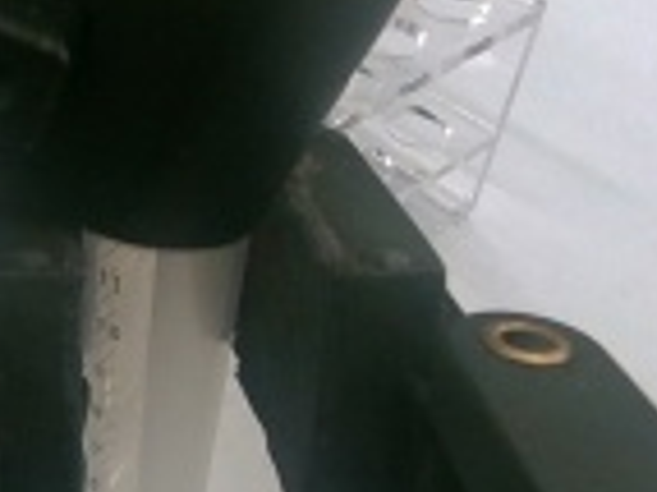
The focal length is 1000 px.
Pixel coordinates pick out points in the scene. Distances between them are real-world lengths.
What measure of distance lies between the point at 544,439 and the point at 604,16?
0.355 metres

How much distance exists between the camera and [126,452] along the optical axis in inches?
3.97

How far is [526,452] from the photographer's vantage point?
0.066 m

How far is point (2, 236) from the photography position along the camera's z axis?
0.075m

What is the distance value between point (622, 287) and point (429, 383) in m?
0.224

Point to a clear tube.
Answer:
(158,434)

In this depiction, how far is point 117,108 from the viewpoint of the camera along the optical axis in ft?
0.253

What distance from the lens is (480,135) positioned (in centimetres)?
33.3

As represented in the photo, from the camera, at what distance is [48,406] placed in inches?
2.97

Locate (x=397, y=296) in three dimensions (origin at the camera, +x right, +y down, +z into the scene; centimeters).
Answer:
(0.5, 0.4, 7.9)

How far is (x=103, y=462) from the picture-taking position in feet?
0.335

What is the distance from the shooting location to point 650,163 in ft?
1.105

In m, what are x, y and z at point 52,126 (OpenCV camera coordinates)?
(-0.022, -0.010, 0.078)

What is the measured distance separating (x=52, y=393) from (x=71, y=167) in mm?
19

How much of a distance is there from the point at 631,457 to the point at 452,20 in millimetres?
192
